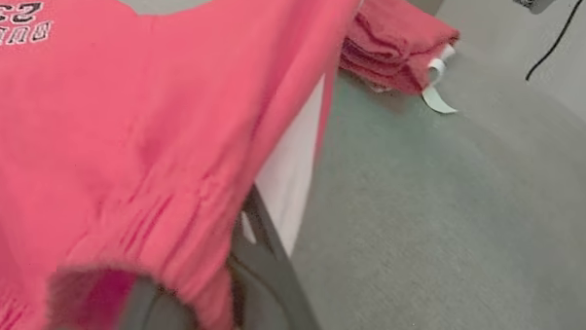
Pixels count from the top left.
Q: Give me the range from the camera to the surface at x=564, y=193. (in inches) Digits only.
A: 15.9
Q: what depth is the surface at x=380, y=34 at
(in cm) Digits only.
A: 38.1
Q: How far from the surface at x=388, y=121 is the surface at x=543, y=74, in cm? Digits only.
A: 70.3
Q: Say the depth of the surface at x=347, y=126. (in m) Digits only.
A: 0.339
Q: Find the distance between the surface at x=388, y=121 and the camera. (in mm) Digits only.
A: 366
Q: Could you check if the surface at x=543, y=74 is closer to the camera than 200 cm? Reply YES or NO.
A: YES
